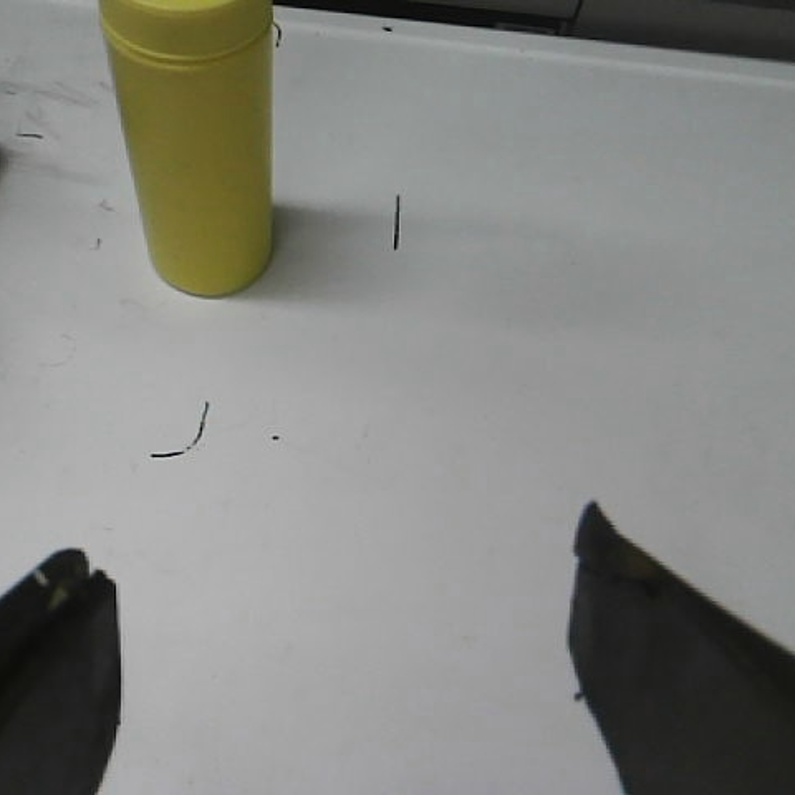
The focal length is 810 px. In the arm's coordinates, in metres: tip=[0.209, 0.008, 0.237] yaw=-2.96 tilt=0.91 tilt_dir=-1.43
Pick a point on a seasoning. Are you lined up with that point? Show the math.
Seasoning: pixel (192, 143)
Where the gripper would land if it went straight down: (320, 778)
Offset right in the image ≈ -0.049 m
Offset up in the image ≈ 0.210 m
Image right, in the arm's axes = (cos(yaw), sin(yaw)) = (cos(-2.96), sin(-2.96)) = (-0.984, -0.181)
Image up, in the arm's axes = (-sin(yaw), cos(yaw)) = (0.181, -0.984)
Move = offset right × image right + offset up × image up = -0.049 × (-0.984, -0.181) + 0.210 × (0.181, -0.984) = (0.086, -0.198) m
Target = tip + move = (0.209, 0.008) + (0.086, -0.198) = (0.295, -0.190) m
Distance to move = √(0.086² + (-0.198)²) = 0.216 m
Lined up (within 0.02 m)? 0.216 ≥ 0.02, so no
